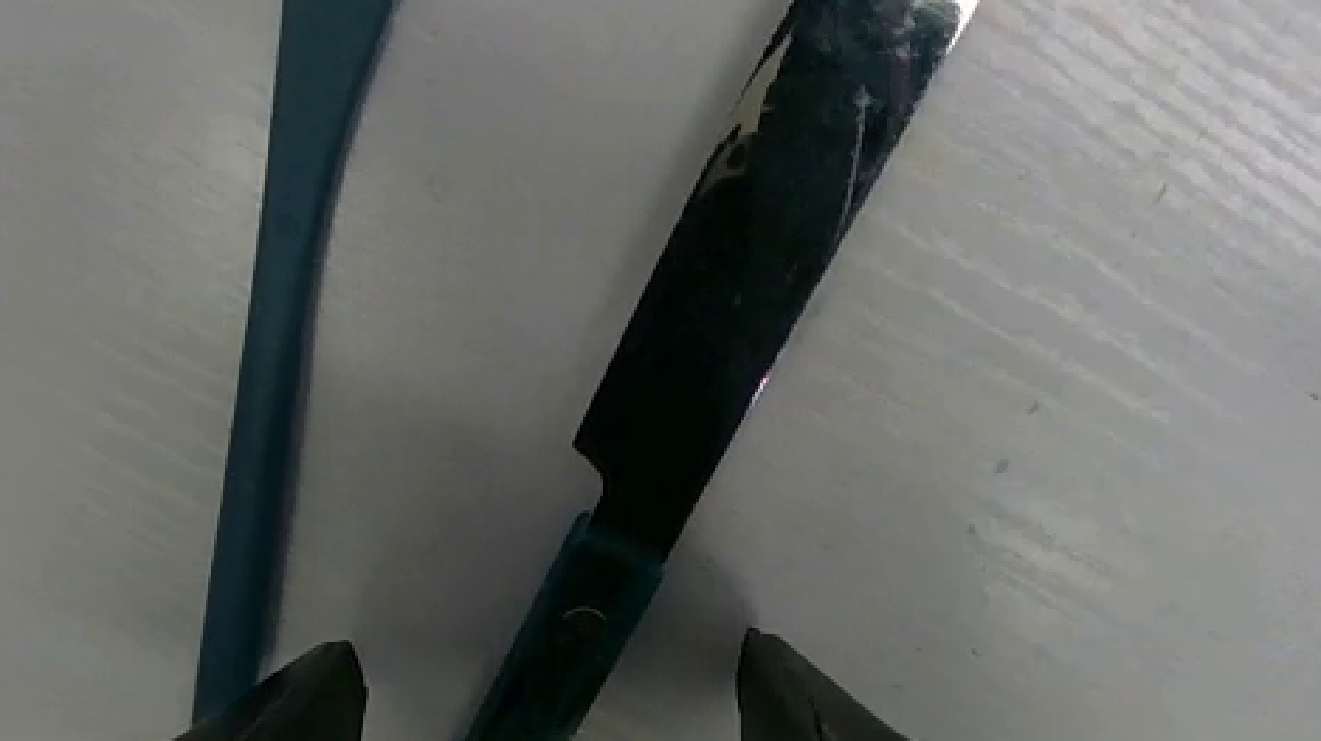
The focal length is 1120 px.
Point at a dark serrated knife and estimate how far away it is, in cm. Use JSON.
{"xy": [874, 21], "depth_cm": 10.8}
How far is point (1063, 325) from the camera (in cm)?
12.3
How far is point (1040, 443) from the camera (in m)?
0.13
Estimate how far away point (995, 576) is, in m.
0.14
